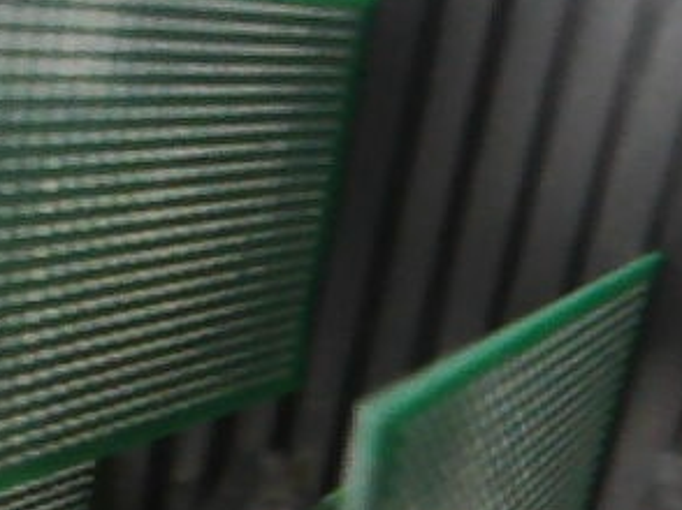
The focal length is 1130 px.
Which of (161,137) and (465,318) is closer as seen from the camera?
(161,137)

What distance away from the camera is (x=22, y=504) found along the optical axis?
0.176 meters

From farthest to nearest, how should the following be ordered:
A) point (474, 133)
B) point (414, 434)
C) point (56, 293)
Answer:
point (474, 133)
point (56, 293)
point (414, 434)

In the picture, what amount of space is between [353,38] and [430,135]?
0.056 feet

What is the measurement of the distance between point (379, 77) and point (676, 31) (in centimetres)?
4.1

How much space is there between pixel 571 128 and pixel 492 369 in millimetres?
53

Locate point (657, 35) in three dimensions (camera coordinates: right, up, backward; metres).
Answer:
(0.042, 0.029, -0.148)

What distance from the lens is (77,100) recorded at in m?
0.128

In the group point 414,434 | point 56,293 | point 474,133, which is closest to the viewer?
point 414,434

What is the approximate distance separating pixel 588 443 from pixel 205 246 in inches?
2.30

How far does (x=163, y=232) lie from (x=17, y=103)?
29 mm

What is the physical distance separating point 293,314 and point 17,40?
0.064 metres

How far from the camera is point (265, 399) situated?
17.1 cm

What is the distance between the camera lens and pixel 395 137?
0.528ft

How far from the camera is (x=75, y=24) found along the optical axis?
12.4 centimetres

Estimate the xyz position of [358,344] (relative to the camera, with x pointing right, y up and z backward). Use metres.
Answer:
(0.003, -0.013, -0.171)

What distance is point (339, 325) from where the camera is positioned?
0.170 meters

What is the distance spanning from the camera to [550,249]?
0.158 meters

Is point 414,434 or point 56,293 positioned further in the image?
point 56,293

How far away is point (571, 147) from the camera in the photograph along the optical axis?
0.154 metres

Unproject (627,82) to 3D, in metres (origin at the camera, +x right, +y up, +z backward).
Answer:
(0.039, 0.023, -0.151)

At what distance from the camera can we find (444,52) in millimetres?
157
